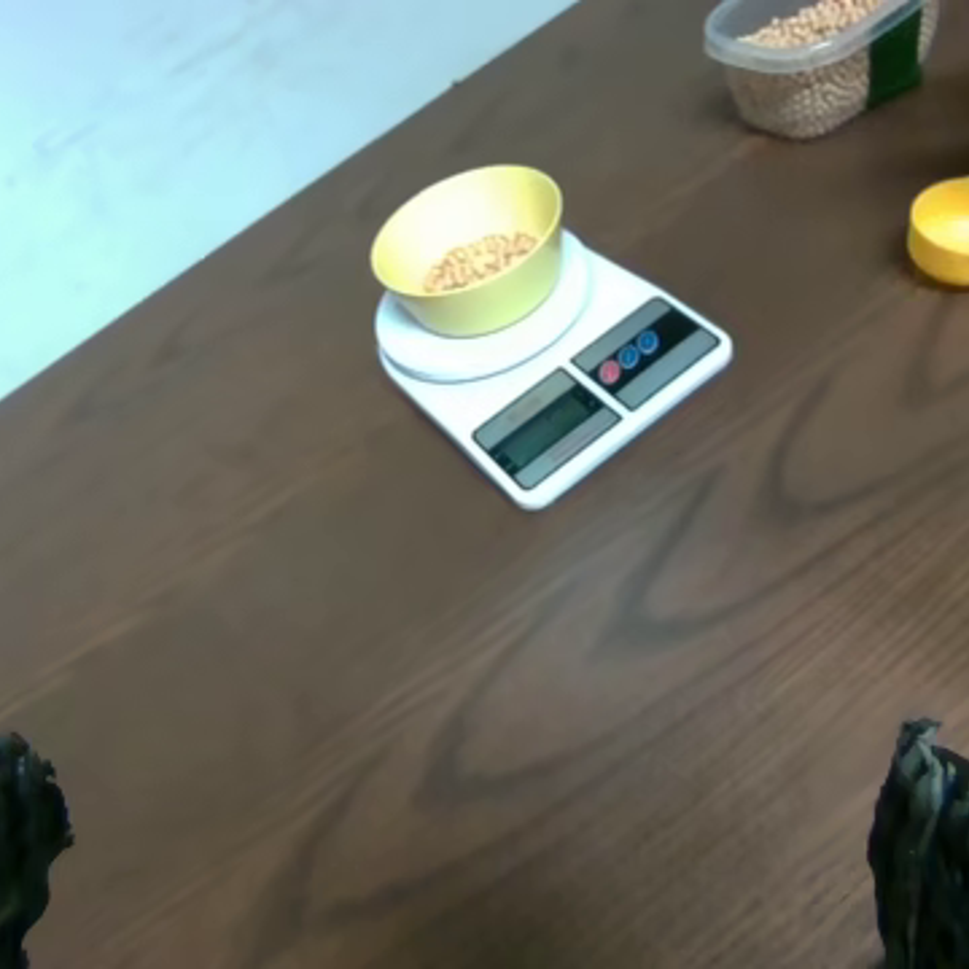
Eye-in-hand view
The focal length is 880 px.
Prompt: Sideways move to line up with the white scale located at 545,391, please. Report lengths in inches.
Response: From here, 1.7 in to the right.

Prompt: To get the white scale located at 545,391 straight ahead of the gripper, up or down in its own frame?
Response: Move down.

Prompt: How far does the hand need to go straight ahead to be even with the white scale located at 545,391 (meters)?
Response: 0.402 m.

